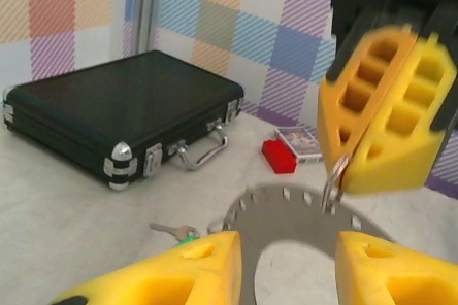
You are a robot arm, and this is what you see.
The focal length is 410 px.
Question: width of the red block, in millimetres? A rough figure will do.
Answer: The red block: about 38 mm.

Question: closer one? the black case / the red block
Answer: Should be the black case.

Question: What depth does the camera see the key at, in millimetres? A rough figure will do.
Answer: 453 mm from the camera.

